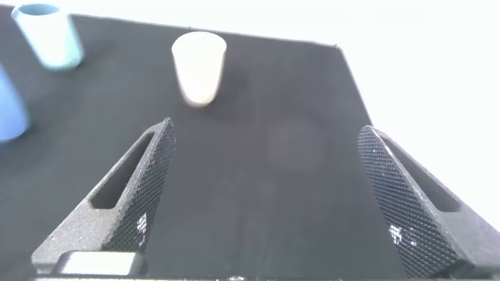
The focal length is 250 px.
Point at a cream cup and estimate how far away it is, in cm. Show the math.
Position in the image: (198, 66)
Edge pixels: (189, 105), (202, 31)
Apparent size = √((202 - 189)² + (105 - 31)²) = 75 px
Real size ≈ 12.7 cm
Depth = focal length × real size / apparent size = 250 × 12.7 / 75 = 42.3 cm
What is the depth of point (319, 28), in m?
0.66
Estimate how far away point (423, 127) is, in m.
0.49
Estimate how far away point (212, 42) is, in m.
0.42
